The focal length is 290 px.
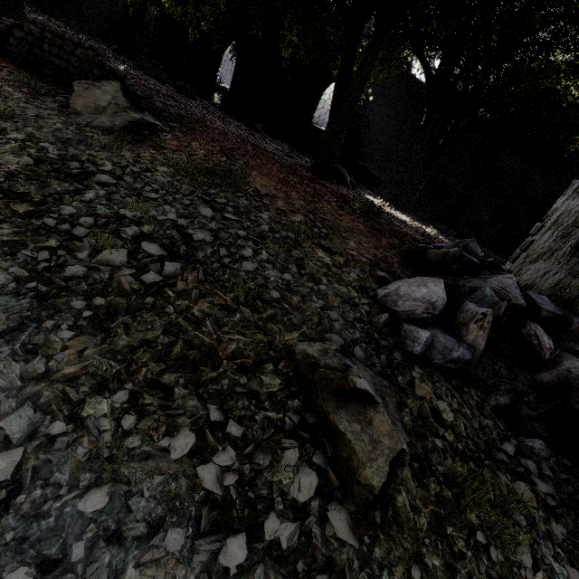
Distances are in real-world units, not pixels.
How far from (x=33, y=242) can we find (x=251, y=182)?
359 cm

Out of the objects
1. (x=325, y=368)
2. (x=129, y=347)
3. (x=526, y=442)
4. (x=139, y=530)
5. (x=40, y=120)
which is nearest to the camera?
(x=139, y=530)

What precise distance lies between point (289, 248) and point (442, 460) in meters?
3.08

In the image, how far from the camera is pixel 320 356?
2.70m

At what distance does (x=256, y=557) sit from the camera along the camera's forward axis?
66.6 inches

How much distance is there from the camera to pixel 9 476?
1.54 meters

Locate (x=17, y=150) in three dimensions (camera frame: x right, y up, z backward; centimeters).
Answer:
(-355, 181, -378)

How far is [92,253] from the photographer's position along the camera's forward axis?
9.64 ft

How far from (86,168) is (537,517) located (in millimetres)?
6363

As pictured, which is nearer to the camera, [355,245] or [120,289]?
[120,289]

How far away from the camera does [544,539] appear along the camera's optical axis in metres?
2.40

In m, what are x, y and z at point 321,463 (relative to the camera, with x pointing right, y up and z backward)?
(0.24, -1.31, -2.18)

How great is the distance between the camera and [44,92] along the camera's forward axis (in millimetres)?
5277

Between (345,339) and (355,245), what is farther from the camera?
(355,245)

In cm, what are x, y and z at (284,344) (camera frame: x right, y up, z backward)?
(-5, -56, -295)

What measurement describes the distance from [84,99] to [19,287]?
14.8ft

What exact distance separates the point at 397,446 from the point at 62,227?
3.73 m

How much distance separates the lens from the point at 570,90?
1136 centimetres

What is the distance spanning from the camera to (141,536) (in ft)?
5.20

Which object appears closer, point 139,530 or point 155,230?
point 139,530

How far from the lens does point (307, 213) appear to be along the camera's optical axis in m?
5.37

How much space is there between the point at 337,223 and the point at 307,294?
2.17 metres

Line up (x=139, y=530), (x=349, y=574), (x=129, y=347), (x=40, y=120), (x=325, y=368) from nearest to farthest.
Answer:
(x=139, y=530) → (x=349, y=574) → (x=129, y=347) → (x=325, y=368) → (x=40, y=120)
